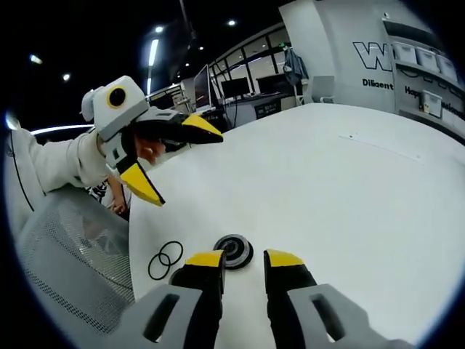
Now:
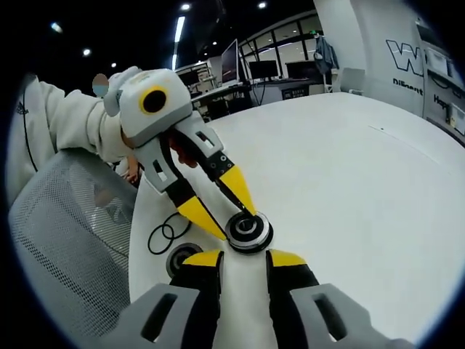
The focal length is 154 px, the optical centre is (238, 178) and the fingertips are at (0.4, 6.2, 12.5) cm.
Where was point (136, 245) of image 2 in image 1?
[137, 271]
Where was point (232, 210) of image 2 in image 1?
[219, 233]
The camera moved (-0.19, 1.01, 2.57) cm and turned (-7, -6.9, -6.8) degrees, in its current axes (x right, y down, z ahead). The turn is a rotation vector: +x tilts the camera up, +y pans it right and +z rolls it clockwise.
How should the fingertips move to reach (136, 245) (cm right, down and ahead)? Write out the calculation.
Match in image 1: (137, 271)
Lens distortion: too large to triangulate
Depth: about 16.3 cm
Right of the camera: about -14.0 cm
Down from the camera: about 9.2 cm
Offset = (right, down, depth) - fingertips = (-14.0, 9.2, 16.3) - (0.4, 6.2, 12.5) = (-14.4, 3.0, 3.8) cm
Between the fingers? no
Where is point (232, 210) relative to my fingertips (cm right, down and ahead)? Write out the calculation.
Match in image 1: (219, 233)
Lens distortion: small
Corrected for the turn = (219, 233) rotated by (7, 6.9, 6.8) degrees = (233, 211)
Parallax in x = 233 - 232 = 1 px, too small to triangulate
Depth: about 18.2 cm
Right of the camera = (x - centre x) * depth / focal length = (232 - 238) * 18.2 / 154 = -0.7 cm
Down from the camera = (y - centre y) * depth / focal length = (210 - 178) * 18.2 / 154 = 3.8 cm
Offset = (right, down, depth) - fingertips = (-0.7, 3.8, 18.2) - (0.4, 6.2, 12.5) = (-1.1, -2.4, 5.7) cm
Between the fingers? no
